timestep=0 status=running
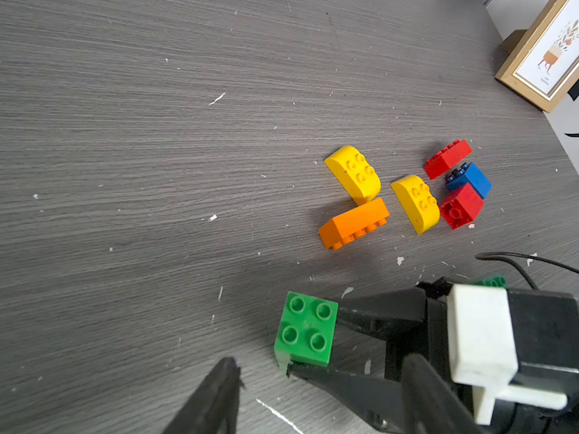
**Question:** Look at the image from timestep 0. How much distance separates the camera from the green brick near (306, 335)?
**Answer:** 174 millimeters

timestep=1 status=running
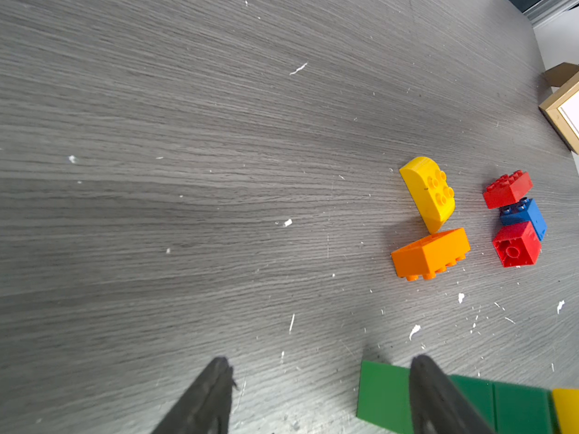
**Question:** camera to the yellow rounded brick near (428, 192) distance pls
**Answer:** 269 millimeters

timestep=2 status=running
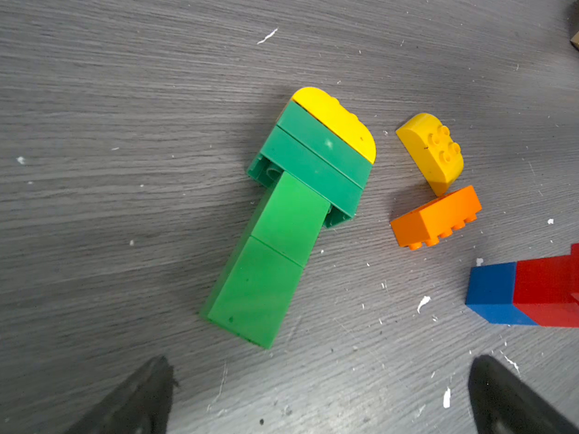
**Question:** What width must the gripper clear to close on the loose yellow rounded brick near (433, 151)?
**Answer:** 36 millimeters

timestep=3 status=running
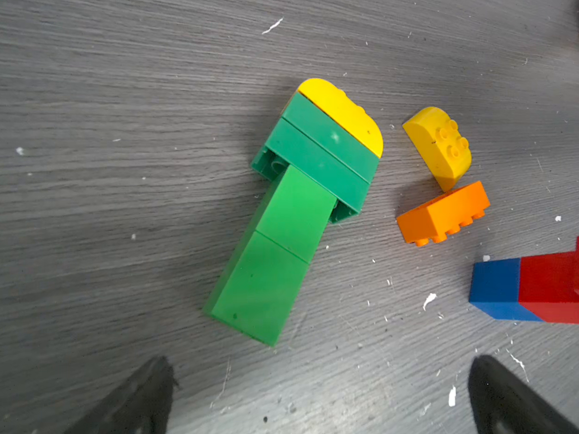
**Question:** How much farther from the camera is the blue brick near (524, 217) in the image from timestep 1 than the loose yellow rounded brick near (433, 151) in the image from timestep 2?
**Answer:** 115 millimeters

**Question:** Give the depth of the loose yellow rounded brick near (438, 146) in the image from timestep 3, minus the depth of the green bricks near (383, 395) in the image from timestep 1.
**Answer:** 51 millimeters

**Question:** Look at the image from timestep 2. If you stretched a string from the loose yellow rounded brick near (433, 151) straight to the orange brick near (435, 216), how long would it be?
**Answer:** 60 millimeters

